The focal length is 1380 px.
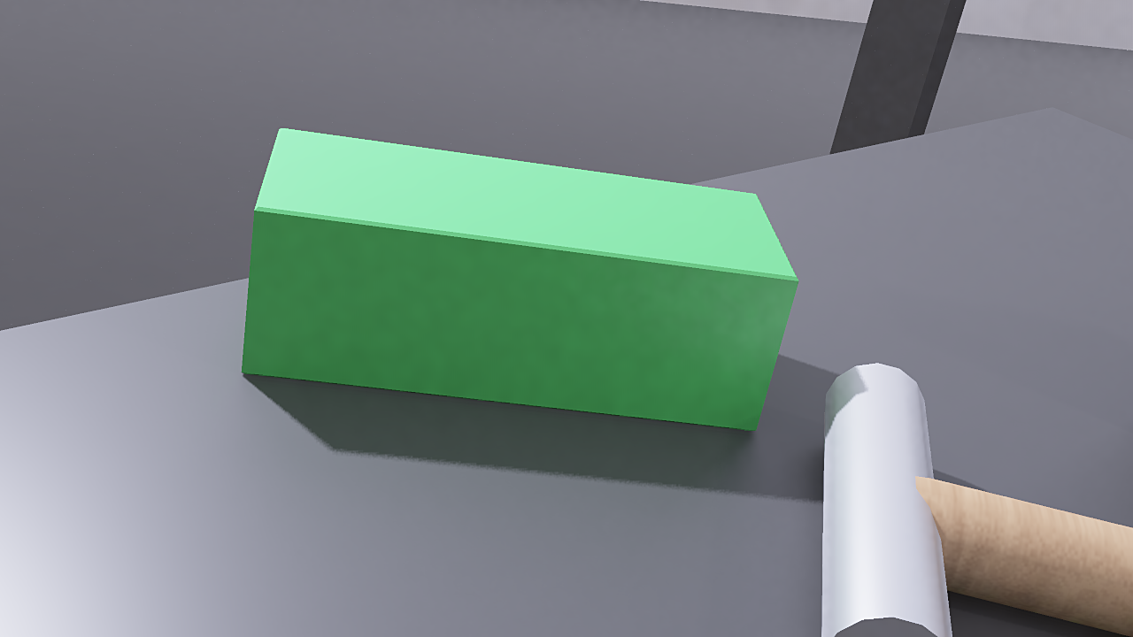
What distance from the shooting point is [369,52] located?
291.8cm

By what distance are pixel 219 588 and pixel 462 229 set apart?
0.361 ft

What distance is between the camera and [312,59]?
110.78 inches

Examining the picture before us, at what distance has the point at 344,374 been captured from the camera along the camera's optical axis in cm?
36.2

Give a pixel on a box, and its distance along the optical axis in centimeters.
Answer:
(513, 283), 35.3 centimeters

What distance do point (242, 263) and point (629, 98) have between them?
1211 mm

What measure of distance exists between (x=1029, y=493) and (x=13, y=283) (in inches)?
65.95

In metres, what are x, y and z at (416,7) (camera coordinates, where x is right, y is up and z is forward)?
(-0.356, 0.738, 3.276)

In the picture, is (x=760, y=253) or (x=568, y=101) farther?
(x=568, y=101)

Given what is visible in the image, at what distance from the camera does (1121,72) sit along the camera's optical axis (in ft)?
12.988

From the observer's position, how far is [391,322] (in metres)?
0.356

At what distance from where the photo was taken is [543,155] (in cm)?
257.0

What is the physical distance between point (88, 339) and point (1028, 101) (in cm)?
345.3

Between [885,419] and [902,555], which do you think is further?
[885,419]

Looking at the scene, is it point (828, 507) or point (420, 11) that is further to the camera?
point (420, 11)

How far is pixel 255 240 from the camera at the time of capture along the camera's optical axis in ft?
1.122

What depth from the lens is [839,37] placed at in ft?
12.275

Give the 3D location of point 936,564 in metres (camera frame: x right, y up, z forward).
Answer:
(0.080, -0.053, 0.299)
